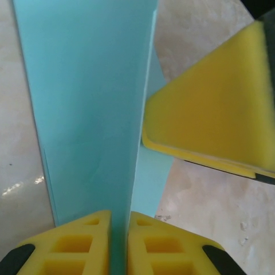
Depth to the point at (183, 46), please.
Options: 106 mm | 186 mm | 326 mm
186 mm
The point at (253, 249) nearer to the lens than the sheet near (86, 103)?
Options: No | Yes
No
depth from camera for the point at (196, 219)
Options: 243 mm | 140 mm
140 mm
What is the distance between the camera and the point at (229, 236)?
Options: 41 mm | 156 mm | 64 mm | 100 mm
156 mm
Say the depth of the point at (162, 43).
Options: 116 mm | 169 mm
169 mm
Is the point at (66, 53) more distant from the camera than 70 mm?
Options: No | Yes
Yes
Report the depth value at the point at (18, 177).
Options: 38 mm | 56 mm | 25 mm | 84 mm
84 mm
